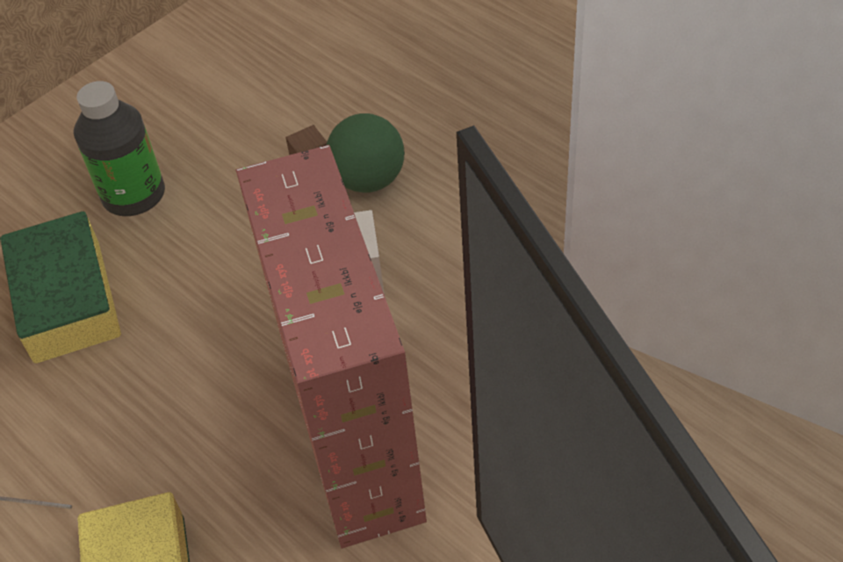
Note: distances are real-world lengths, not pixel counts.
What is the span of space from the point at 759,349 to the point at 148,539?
43.4 centimetres

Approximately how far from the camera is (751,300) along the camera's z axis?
2.541 feet

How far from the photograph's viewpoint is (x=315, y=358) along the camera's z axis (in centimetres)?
64.3

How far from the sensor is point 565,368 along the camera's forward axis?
44.1cm

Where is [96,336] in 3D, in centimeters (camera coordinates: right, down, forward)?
(-25.4, 4.3, 90.9)

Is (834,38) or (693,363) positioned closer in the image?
(834,38)

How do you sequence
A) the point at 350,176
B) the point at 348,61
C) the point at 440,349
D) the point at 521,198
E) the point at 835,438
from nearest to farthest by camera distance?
the point at 521,198 → the point at 835,438 → the point at 440,349 → the point at 350,176 → the point at 348,61

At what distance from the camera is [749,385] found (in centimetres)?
84.3

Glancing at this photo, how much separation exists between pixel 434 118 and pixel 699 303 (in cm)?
34.6

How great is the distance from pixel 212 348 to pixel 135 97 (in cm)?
30.8

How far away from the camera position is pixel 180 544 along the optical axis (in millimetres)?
774

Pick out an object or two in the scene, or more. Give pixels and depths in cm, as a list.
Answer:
- ball (366, 152): 95.0 cm
- box (337, 343): 64.8 cm

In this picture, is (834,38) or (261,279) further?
(261,279)

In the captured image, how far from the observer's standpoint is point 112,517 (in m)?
0.782

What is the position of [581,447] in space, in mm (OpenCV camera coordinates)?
(63, 66, 459)

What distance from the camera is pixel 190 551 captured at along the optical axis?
2.639ft

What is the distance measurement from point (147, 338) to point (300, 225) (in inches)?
10.65

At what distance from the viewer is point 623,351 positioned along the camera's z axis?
1.289 ft
